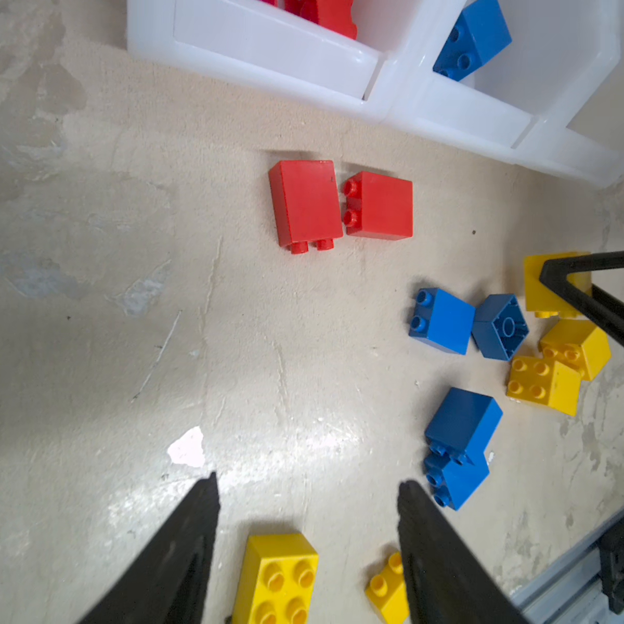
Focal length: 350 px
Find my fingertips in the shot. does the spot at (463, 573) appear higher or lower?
lower
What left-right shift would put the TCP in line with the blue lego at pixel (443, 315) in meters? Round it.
0.09 m to the right
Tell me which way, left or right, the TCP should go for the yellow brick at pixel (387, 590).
right
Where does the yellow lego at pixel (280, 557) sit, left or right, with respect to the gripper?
left
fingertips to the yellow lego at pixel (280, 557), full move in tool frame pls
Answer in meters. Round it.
0.01 m to the left, then 0.09 m down, then 0.04 m forward
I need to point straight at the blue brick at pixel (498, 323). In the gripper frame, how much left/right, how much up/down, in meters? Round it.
0.13 m to the right, then 0.03 m down
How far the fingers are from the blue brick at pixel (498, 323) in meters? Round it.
approximately 0.20 m
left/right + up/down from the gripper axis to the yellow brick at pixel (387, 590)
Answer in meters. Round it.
0.05 m to the right, then 0.14 m down
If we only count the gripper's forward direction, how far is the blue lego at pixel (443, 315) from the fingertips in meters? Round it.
approximately 0.13 m
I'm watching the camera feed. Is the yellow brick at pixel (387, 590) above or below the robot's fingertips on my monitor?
below
